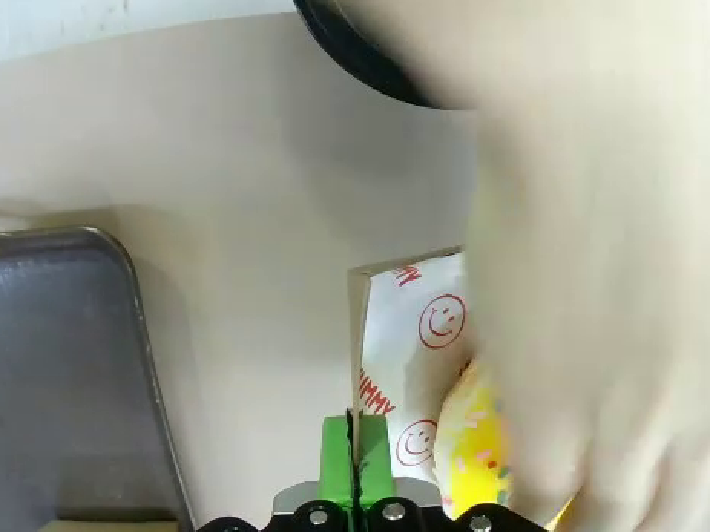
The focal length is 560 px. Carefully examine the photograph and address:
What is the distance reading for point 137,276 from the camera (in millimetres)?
324

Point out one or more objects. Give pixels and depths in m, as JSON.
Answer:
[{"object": "brown cardboard box", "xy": [382, 385], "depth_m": 0.158}]

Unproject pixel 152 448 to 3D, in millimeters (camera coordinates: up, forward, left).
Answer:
(-125, 352, 140)

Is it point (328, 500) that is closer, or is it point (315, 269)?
point (328, 500)

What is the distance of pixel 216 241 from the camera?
1.057 ft

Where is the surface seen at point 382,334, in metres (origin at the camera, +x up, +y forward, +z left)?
(-0.019, 0.153, -0.008)

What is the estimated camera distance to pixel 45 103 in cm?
28.9

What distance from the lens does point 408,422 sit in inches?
6.47

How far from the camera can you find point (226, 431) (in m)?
0.358

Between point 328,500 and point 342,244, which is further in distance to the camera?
point 342,244

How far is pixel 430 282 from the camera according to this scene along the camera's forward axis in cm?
15.2

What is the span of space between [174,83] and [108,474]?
0.272m

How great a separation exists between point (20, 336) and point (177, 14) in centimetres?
24.2

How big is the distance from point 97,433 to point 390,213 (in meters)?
0.248

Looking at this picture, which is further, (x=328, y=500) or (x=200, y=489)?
(x=200, y=489)

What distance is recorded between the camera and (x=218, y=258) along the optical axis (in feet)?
1.068

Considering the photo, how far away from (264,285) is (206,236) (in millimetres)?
46

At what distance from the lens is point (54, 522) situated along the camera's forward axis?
0.366 metres
